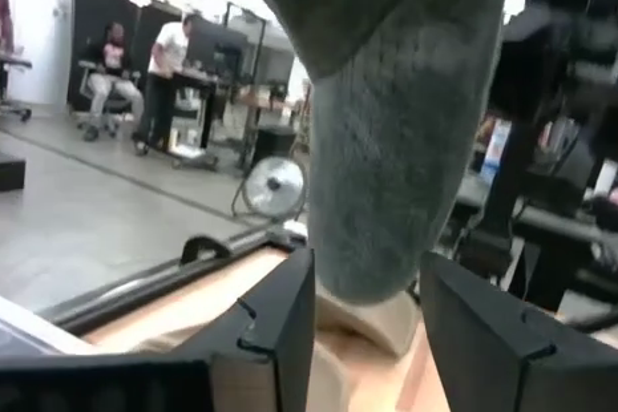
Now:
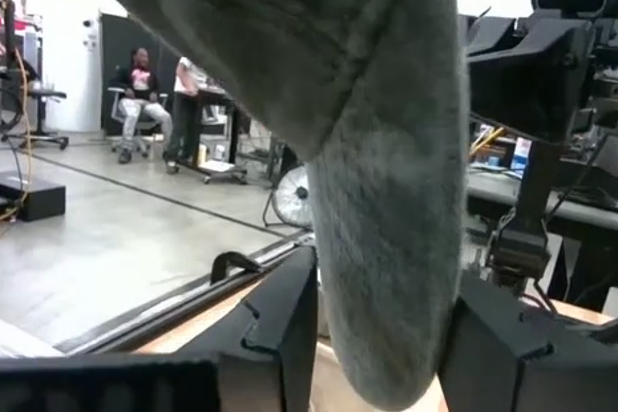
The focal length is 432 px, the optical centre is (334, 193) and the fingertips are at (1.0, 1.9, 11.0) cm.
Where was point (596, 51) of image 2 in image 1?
[571, 45]
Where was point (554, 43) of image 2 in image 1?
[537, 32]
